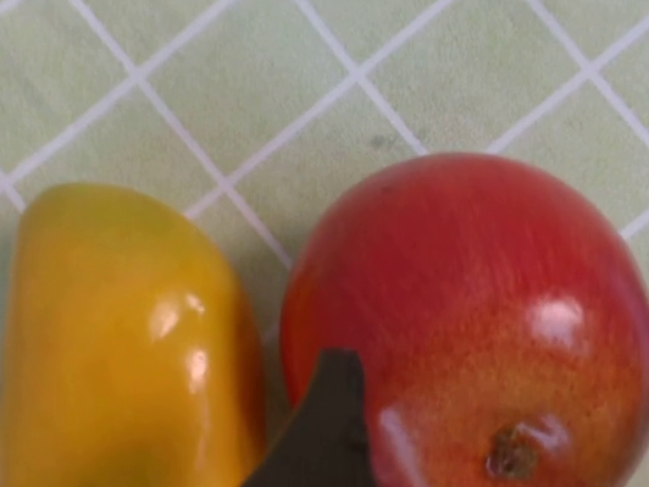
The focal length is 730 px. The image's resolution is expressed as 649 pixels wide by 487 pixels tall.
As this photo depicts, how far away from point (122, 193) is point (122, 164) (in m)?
0.04

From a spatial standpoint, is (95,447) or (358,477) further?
(95,447)

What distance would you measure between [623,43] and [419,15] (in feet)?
0.18

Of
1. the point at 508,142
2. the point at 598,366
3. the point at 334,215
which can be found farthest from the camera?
the point at 508,142

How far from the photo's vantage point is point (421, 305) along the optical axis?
0.13m

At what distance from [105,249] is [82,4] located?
88 millimetres

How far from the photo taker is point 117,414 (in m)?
0.15

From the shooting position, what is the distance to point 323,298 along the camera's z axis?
144mm

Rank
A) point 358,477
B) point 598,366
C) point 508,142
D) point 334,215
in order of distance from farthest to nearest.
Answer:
1. point 508,142
2. point 334,215
3. point 598,366
4. point 358,477

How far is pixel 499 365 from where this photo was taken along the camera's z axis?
13.1 centimetres

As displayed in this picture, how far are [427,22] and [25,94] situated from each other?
11.6 cm

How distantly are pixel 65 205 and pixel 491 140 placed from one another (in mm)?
111

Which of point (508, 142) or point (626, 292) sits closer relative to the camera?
point (626, 292)

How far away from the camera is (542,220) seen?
5.47 inches

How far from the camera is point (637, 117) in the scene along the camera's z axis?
0.20 meters

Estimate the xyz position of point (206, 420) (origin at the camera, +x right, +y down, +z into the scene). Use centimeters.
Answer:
(-2.5, 3.8, 15.8)

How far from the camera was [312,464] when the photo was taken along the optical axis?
78 mm

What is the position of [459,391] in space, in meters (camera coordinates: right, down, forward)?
(0.024, 0.026, 0.131)

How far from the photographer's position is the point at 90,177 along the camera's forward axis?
0.21m

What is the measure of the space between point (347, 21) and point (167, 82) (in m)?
0.05

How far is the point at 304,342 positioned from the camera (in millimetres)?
148

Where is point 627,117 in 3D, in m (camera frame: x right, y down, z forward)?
(0.080, -0.033, 0.199)

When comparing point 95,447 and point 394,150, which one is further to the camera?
point 394,150
